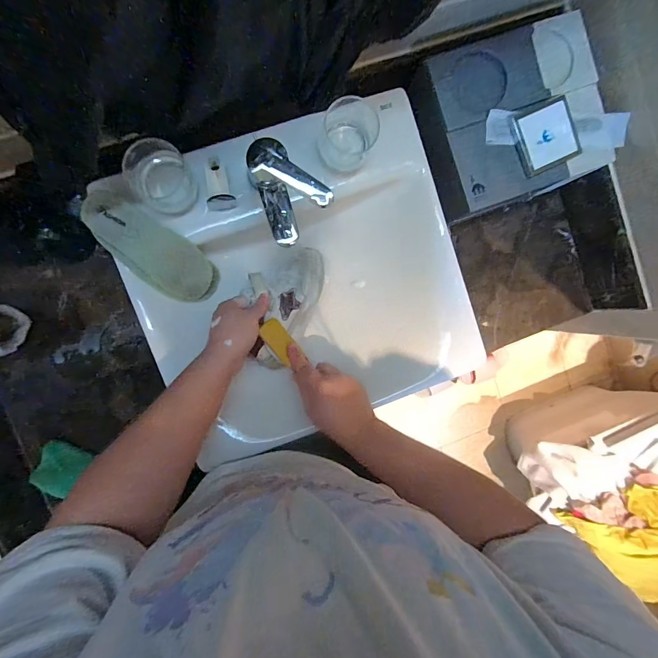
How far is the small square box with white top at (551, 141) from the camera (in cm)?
52.9
